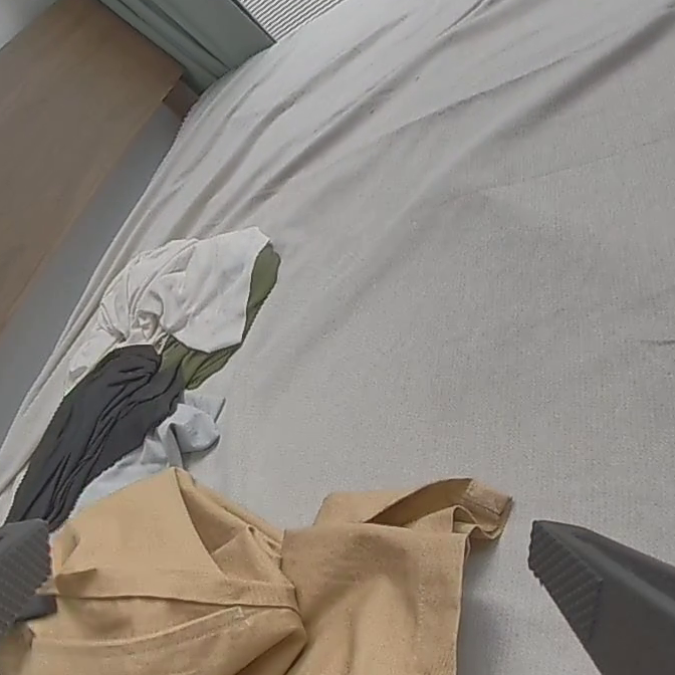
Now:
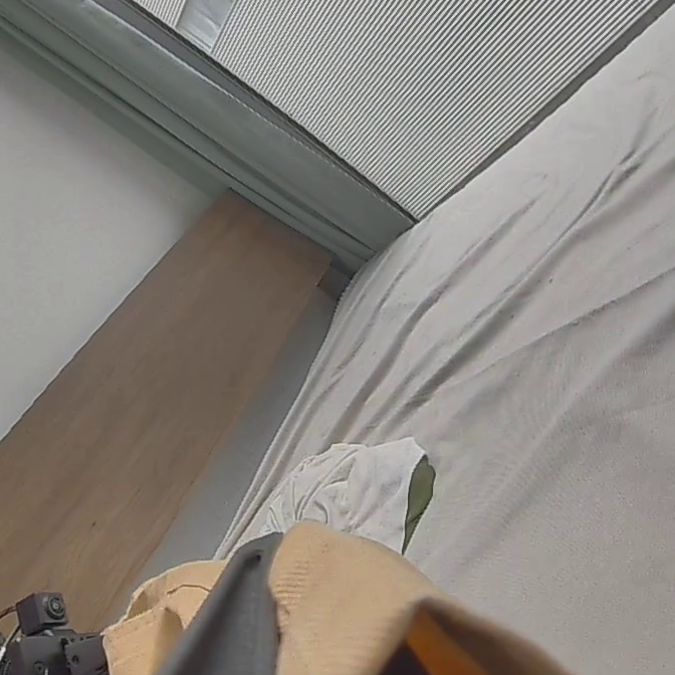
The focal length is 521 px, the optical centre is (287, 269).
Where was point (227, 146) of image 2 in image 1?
out of view
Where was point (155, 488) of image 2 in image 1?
out of view
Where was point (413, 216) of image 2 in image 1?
[273, 37]
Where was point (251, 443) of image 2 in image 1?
[85, 255]
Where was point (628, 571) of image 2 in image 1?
[493, 333]
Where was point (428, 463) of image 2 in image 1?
[273, 250]
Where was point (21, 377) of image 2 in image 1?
out of view
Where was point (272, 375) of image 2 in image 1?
[110, 186]
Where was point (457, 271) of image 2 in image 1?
[316, 79]
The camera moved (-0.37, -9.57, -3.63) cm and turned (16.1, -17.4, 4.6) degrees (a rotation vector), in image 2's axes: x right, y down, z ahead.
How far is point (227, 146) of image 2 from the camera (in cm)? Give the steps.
Same point in image 1: out of view, so can't triangulate
Depth ≈ 143.3 cm
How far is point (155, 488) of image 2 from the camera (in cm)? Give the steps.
Same point in image 1: out of view, so can't triangulate
Depth ≈ 104.4 cm
